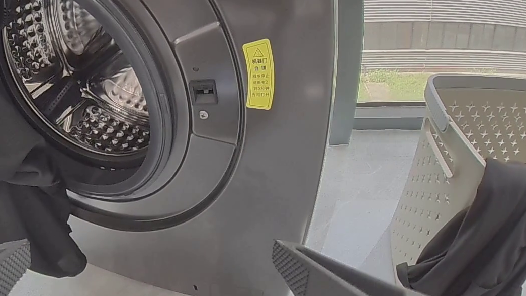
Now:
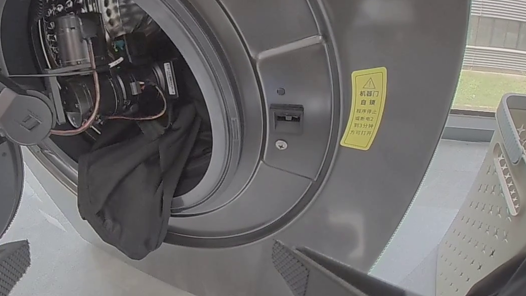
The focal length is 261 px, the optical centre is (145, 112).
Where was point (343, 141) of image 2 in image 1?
[249, 104]
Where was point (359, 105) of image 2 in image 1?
[254, 71]
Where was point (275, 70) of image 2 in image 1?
[189, 53]
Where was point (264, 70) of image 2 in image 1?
[181, 53]
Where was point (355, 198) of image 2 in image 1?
[273, 157]
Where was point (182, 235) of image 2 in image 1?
[138, 221]
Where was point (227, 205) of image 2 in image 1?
[171, 180]
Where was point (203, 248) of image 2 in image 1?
[157, 230]
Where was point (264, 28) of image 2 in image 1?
[177, 20]
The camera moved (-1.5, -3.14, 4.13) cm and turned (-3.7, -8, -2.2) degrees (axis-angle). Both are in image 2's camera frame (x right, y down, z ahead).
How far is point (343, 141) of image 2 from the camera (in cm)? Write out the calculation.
In image 1: (249, 104)
Lens distortion: too large to triangulate
Depth by eye ≈ 13.4 cm
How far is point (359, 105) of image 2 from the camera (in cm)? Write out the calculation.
In image 1: (254, 71)
Lens distortion: too large to triangulate
Depth by eye ≈ 11.8 cm
